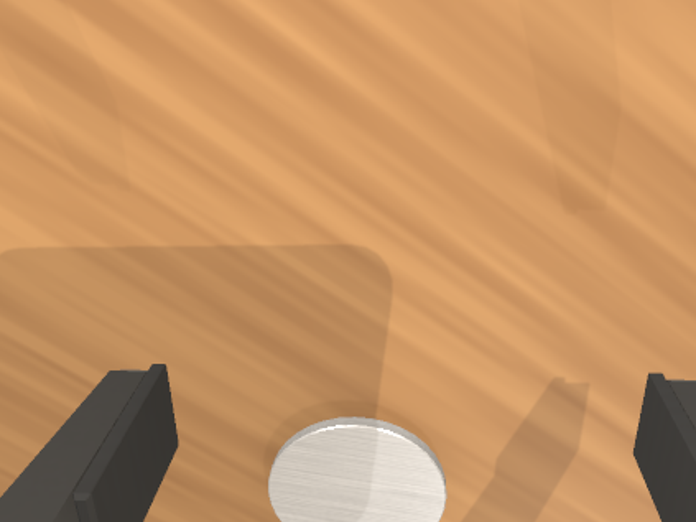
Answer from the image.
| 3D distance between the coin at x=357, y=488 and the spot at pixel x=616, y=10 | 7 centimetres |
| measured distance the spot at pixel x=28, y=111 to the spot at pixel x=232, y=476 | 6 centimetres |
| the coin at x=357, y=488 depth (from camera) | 10 centimetres |
| camera range to the spot at pixel x=632, y=162 | 7 centimetres |
| 3D dist the spot at pixel x=53, y=25 to the spot at pixel x=632, y=162 | 6 centimetres |
| measured depth of the spot at pixel x=232, y=476 | 10 centimetres |
| the spot at pixel x=616, y=10 z distance from camera | 7 centimetres |
| sensor-to-spot at pixel x=540, y=323 distance | 8 centimetres |
